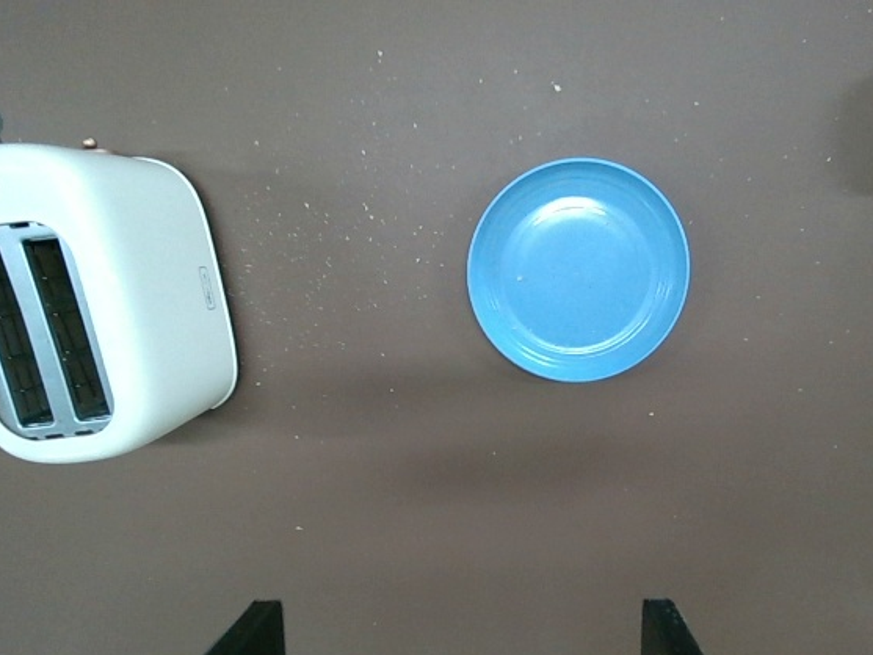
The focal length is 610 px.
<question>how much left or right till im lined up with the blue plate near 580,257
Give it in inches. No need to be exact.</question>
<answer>right 3 in</answer>
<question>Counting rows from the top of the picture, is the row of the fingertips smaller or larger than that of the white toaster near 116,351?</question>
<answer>larger</answer>
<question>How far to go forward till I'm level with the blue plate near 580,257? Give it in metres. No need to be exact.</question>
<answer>around 0.40 m</answer>
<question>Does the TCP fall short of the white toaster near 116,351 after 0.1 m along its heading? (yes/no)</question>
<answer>yes</answer>
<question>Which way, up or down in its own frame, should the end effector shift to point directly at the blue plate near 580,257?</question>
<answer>up</answer>
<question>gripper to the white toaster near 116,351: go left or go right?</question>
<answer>left</answer>
